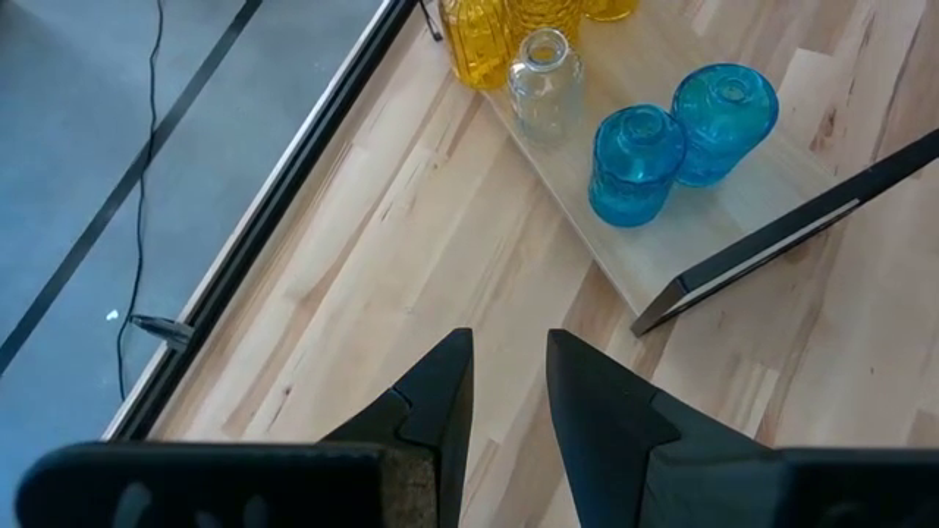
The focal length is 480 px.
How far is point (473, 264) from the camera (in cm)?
46.2
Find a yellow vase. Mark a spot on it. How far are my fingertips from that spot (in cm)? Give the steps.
Where the fingertips would meet: pixel (516, 351), depth ≈ 11.0 cm
Yellow vase: pixel (474, 37), depth ≈ 41.1 cm
Forward = object depth - fingertip depth = 41.1 - 11.0 = 30.1 cm
Right of the fingertips ≈ -0.8 cm
Down from the fingertips ≈ -21.9 cm
Total distance = √(forward² + right² + down²) = √(30.1² + (-0.8)² + (-21.9)²) = 37.2 cm
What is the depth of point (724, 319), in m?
0.406
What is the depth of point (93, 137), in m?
1.770
